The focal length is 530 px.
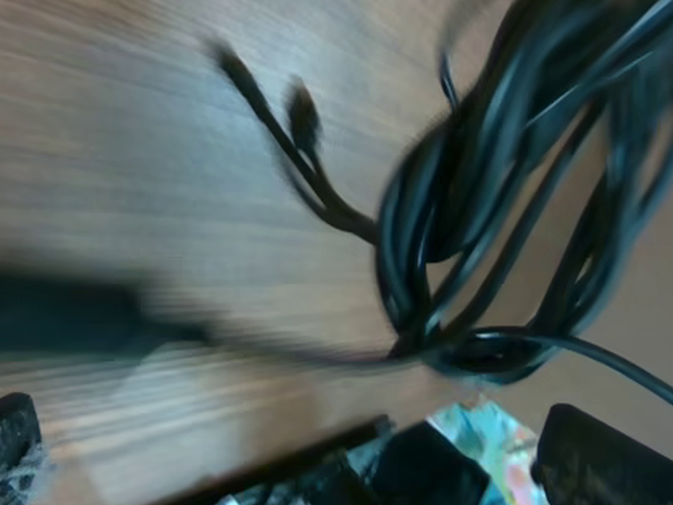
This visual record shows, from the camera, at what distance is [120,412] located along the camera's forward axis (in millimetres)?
335

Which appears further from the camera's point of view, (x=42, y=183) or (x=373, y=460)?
(x=373, y=460)

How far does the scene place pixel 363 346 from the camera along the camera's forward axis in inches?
21.37

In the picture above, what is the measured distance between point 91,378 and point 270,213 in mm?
147

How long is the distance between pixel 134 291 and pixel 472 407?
89.1 cm

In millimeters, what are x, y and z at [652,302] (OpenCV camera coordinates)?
(504, 80, 874)

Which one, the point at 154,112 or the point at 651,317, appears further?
the point at 651,317

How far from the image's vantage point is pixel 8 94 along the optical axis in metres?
0.191

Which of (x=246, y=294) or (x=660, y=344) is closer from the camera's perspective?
(x=246, y=294)

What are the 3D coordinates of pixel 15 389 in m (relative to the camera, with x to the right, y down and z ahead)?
(-0.171, 0.073, 0.266)

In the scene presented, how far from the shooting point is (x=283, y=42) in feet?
0.888

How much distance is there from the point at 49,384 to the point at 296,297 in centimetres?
18.5

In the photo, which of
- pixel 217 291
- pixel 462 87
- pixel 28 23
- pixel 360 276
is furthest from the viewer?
pixel 360 276

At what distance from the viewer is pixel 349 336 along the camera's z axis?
0.510 m

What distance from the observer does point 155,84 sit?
23.3cm

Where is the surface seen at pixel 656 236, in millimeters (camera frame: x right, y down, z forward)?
(507, -26, 868)

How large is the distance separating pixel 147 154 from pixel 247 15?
0.272ft

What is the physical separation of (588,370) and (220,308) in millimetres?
792

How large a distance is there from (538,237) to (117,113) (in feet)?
2.116

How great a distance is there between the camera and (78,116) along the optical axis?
215 millimetres

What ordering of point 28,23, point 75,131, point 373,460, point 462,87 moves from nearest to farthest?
point 28,23 < point 75,131 < point 462,87 < point 373,460

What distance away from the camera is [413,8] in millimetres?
328

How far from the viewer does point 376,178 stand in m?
0.398
